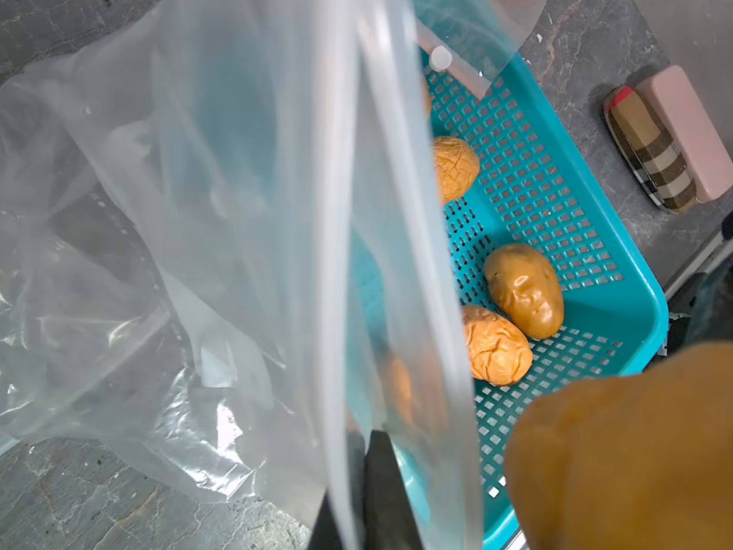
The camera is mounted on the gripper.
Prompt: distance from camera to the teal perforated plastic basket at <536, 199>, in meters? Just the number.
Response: 0.363

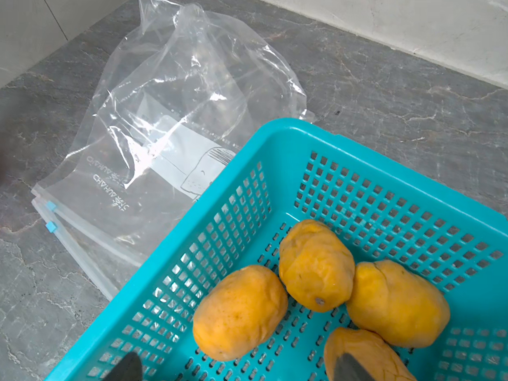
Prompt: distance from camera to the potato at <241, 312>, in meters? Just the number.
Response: 0.231

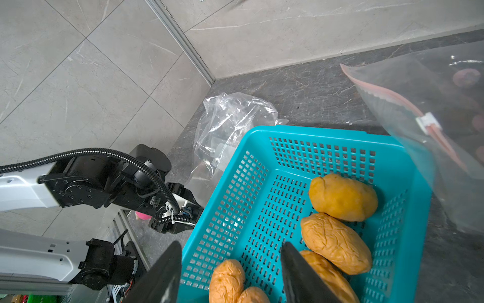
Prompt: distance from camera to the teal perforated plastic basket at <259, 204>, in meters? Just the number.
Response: 0.368

